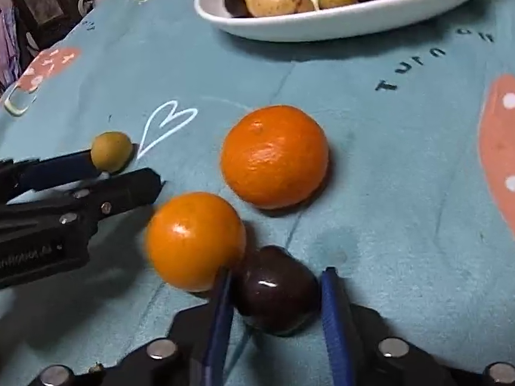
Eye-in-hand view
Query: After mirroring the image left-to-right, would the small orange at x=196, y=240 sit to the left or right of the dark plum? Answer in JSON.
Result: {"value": "right"}
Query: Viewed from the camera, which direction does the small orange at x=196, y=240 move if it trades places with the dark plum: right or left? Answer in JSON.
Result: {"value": "right"}
